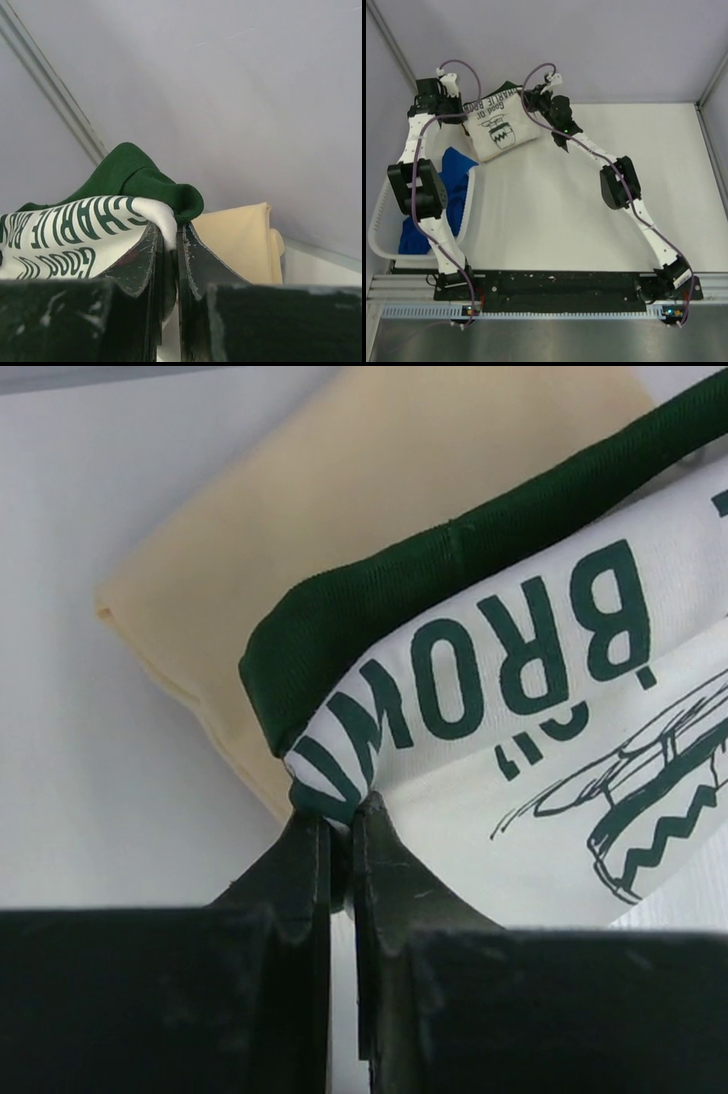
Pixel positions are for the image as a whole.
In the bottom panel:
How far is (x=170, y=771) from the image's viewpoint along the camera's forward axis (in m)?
0.297

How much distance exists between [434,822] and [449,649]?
0.054 metres

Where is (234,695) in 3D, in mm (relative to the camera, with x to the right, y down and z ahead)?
(-56, -15, 254)

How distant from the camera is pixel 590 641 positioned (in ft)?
0.416

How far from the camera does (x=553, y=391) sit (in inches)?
10.42

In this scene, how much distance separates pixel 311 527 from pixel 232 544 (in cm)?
3.5

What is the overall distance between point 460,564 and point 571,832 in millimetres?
102

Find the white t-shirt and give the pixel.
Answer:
(580, 713)

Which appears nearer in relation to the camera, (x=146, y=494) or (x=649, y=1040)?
(x=649, y=1040)

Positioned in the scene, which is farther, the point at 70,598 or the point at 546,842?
the point at 70,598

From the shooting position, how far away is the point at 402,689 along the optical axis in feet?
0.409

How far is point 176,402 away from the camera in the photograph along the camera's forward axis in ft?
0.990

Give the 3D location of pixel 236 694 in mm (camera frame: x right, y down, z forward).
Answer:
(-55, -15, 254)

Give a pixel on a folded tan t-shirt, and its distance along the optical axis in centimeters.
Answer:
(352, 533), 25.6 centimeters

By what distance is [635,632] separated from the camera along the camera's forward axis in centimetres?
12.7

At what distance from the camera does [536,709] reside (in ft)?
0.435

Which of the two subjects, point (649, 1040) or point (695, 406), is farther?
point (695, 406)

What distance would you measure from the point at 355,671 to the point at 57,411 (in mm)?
276

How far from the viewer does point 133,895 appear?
294 millimetres
